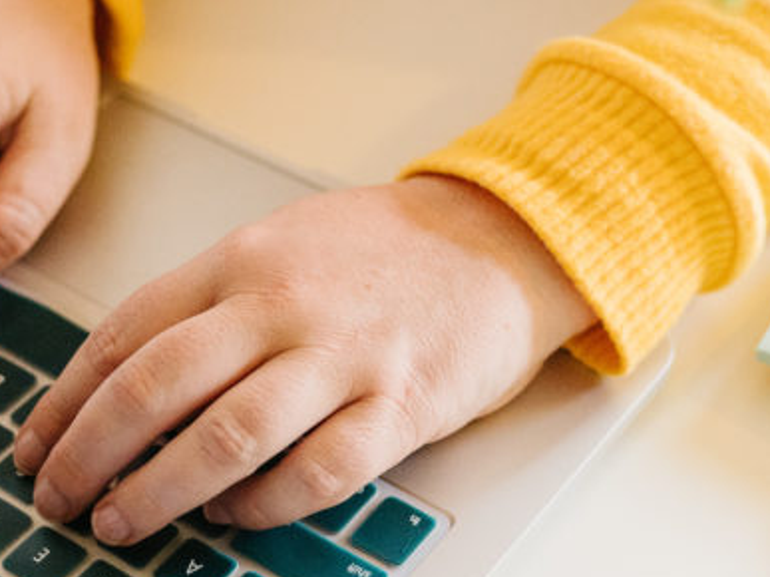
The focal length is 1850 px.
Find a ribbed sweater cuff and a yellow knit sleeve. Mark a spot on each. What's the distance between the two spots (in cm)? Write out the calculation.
Ribbed sweater cuff: at (603, 199), depth ~ 54.8 cm
Yellow knit sleeve: at (713, 130), depth ~ 55.1 cm
Gap in the image plane ~ 3.9 cm
Depth gap = 55.1 - 54.8 = 0.3 cm
Distance = sqrt(gap in the image plane**2 + depth gap**2) = sqrt(3.9**2 + 0.3**2) = 3.9 cm
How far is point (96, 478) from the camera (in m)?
0.501
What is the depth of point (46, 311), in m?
0.568
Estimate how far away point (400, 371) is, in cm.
51.7
